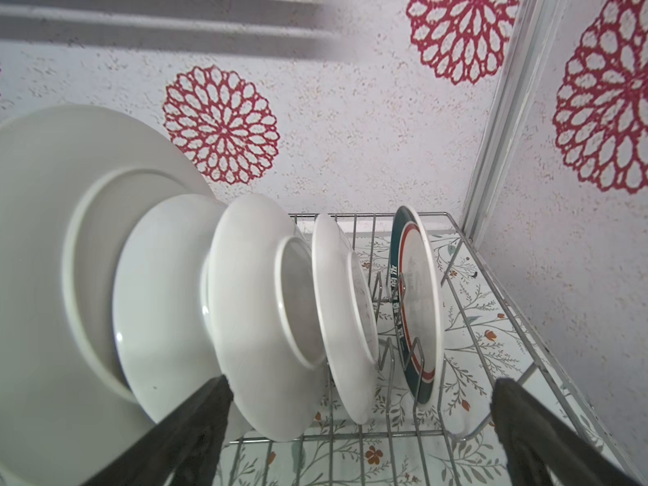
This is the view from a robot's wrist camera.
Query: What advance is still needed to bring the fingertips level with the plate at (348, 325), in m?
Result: 0.093 metres
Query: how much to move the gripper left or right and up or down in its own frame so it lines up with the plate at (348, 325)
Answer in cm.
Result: Left by 1.2 centimetres and down by 5.6 centimetres
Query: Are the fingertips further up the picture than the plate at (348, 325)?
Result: No
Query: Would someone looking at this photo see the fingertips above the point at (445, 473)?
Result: Yes
